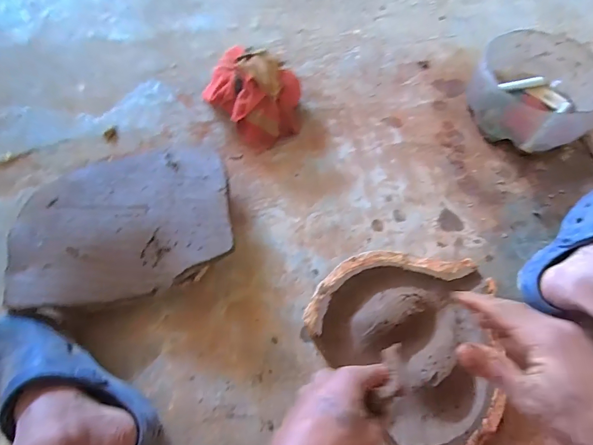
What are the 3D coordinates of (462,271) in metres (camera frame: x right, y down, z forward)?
(0.253, 0.074, 0.537)

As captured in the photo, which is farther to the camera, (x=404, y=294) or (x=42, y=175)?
(x=42, y=175)

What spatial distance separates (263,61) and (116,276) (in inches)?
16.93

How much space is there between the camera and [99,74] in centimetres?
82.2

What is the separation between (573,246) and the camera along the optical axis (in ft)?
1.665

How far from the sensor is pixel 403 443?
1.432 ft

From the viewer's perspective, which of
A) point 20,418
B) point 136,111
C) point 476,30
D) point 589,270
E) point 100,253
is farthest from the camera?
point 476,30

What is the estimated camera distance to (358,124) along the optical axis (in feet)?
2.443

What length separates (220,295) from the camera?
59.2 cm

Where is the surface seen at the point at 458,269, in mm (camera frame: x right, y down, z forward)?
(246, 71, 536)

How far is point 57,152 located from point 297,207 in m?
0.439

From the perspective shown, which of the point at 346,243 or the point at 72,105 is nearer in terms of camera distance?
the point at 346,243

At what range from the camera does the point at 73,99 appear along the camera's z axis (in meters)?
0.794

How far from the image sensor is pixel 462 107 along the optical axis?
75.2 centimetres

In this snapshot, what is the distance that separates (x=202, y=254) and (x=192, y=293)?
0.300 feet

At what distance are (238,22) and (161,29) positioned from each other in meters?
0.177

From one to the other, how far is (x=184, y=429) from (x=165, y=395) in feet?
0.176

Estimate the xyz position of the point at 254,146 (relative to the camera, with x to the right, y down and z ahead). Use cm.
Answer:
(-7.8, -14.7, 72.5)

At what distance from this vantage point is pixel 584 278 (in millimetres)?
469

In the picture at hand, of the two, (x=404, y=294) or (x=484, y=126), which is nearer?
(x=404, y=294)

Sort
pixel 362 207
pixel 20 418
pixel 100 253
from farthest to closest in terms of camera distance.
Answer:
pixel 362 207 > pixel 100 253 > pixel 20 418

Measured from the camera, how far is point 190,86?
812 mm

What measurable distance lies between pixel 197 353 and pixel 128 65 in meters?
0.639
